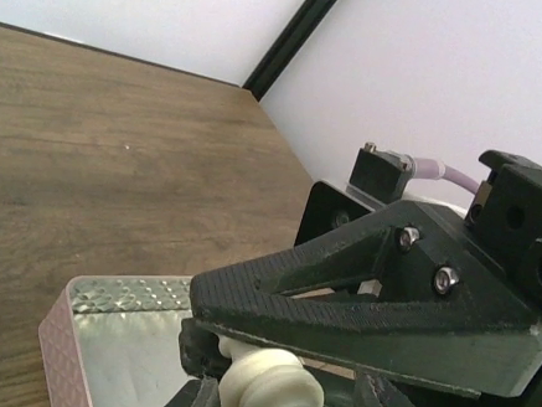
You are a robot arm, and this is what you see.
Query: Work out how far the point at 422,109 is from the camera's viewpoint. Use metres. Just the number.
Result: 0.680
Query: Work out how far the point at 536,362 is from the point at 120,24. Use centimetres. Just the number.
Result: 65.5
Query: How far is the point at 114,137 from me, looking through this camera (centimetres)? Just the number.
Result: 51.1
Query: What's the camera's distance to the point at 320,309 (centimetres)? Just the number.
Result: 11.0
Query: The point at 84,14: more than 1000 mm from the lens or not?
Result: nope
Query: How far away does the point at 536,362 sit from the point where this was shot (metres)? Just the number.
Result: 0.104
